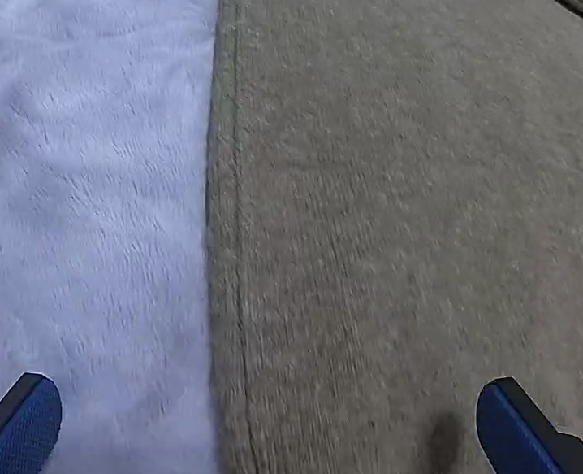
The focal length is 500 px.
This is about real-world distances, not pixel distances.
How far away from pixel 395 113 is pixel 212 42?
0.065 meters

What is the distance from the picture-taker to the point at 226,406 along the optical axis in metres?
0.109

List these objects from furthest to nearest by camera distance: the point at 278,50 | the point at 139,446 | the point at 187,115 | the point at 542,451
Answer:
the point at 278,50
the point at 187,115
the point at 139,446
the point at 542,451

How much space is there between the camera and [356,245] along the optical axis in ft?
0.453

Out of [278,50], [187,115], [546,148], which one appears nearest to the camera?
[187,115]

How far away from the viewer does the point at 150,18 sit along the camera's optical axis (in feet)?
0.486

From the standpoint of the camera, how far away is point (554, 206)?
18.0 centimetres

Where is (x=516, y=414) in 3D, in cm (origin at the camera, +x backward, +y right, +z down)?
(-9.3, 4.7, 3.7)

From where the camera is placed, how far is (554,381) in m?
0.145

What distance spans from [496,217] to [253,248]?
89 mm

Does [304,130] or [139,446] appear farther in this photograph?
[304,130]

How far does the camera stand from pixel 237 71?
0.150 metres

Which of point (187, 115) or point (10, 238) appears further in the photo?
point (187, 115)

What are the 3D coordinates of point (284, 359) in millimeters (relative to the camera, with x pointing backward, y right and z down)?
(-117, -2, 29)

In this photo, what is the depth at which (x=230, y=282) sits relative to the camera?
122 millimetres

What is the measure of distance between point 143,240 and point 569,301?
0.478 ft

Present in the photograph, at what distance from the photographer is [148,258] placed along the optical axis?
0.119 m

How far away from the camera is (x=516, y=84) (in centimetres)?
20.3

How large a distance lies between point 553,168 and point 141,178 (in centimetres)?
16.2

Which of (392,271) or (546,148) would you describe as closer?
(392,271)

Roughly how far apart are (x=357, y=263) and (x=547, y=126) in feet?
0.422

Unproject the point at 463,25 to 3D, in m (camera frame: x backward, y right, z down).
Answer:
(-0.208, 0.080, -0.097)

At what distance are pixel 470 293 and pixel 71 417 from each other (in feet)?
0.381
